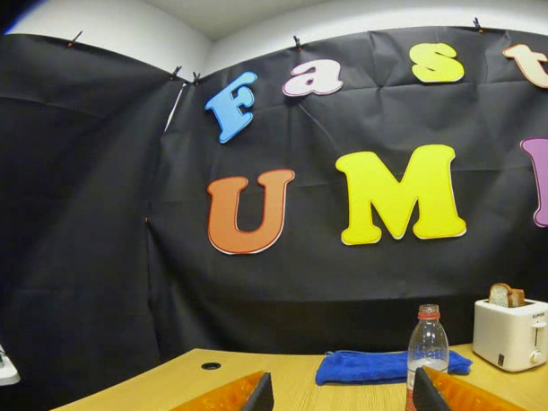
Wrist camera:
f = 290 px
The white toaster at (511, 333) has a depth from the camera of 34 cm.
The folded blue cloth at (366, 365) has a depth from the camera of 50 cm.
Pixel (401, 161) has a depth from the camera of 73 cm.
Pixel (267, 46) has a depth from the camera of 121 cm.
